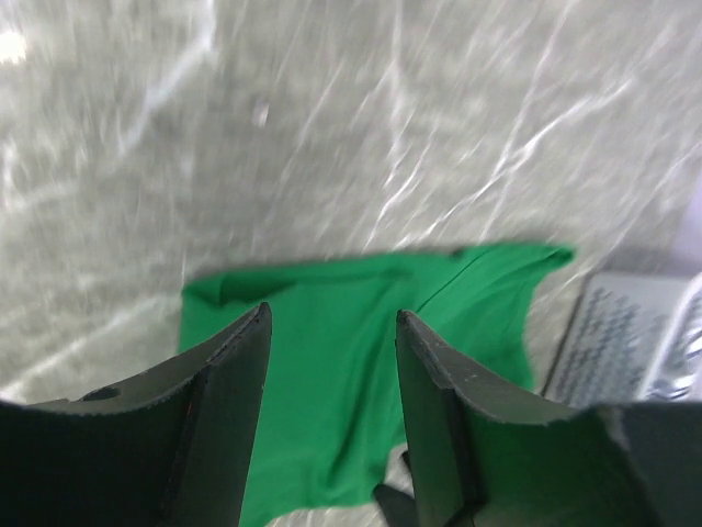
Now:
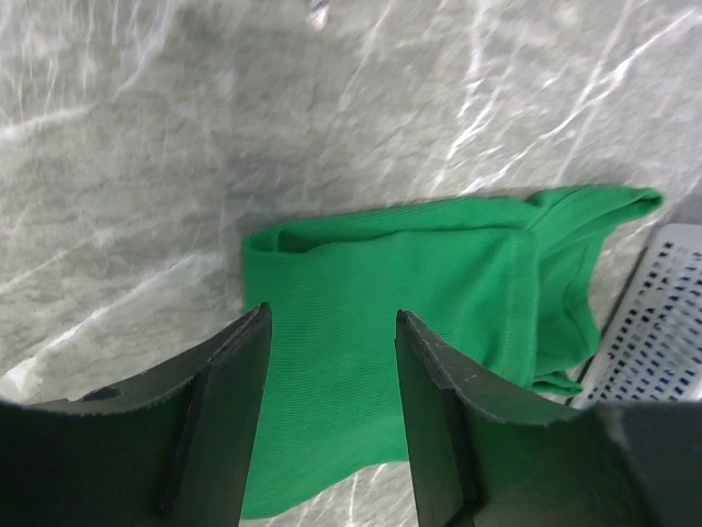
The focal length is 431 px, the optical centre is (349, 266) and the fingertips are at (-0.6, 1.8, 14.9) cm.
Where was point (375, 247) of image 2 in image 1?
[315, 291]
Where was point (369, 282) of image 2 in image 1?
[308, 321]
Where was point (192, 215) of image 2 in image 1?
[158, 264]
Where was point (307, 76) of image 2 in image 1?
[253, 158]
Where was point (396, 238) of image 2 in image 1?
[333, 284]
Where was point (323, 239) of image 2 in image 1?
[264, 285]
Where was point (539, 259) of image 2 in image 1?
[466, 305]
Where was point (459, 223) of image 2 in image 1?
[390, 272]
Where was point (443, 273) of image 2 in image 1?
[378, 315]
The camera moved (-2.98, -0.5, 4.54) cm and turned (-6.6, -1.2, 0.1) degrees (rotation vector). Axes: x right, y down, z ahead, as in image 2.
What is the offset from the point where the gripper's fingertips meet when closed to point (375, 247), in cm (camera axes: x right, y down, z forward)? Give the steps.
In image 1: (315, 291)
Lens distortion: small
Corrected for the turn = (315, 291) rotated by (6.6, 1.2, -0.1) degrees = (324, 241)
Disparity in x = 324 - 375 = -51 px
Pixels from centre = 324 - 349 = -25 px
Depth = (focal length · move right - pixels from centre · move ahead) / disparity = (431 · (-2.98) - (-25) · 4.54) / (-51) = (-1284.38 - (-113.5)) / (-51) = -1170.88 / (-51) = 23.0 cm
Right of the camera = (x - centre x) · depth / focal length = (375 - 349) · 23.0 / 431 = 1.4 cm
Down from the camera = (y - centre y) · depth / focal length = (247 - 266) · 23.0 / 431 = -1.0 cm
Offset = (right, down, depth) - fingertips = (1.4, -1.0, 23.0) - (-0.6, 1.8, 14.9) = (2.0, -2.8, 8.1) cm
Would closing now pinch that exact spot? no
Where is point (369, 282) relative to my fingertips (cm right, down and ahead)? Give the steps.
In image 1: (308, 321)
Lens distortion: small
Corrected for the turn = (308, 321) rotated by (6.6, 1.2, -0.1) degrees = (317, 271)
Disparity in x = 317 - 369 = -52 px
Pixels from centre = 317 - 349 = -32 px
Depth = (focal length · move right - pixels from centre · move ahead) / disparity = (431 · (-2.98) - (-32) · 4.54) / (-52) = (-1284.38 - (-145.28)) / (-52) = -1139.1 / (-52) = 21.9 cm
Right of the camera = (x - centre x) · depth / focal length = (369 - 349) · 21.9 / 431 = 1.0 cm
Down from the camera = (y - centre y) · depth / focal length = (282 - 266) · 21.9 / 431 = 0.8 cm
Offset = (right, down, depth) - fingertips = (1.0, 0.8, 21.9) - (-0.6, 1.8, 14.9) = (1.6, -1.0, 7.0) cm
Would closing now pinch that exact spot? no
